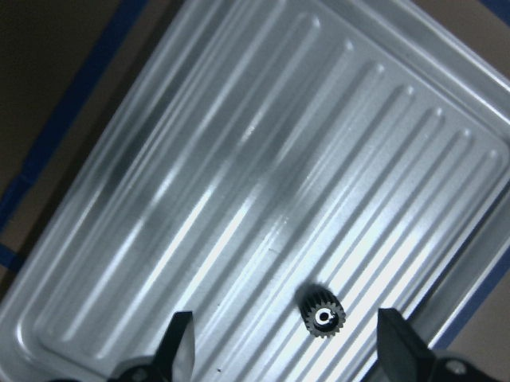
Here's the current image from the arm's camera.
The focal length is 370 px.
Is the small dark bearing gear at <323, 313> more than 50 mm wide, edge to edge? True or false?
False.
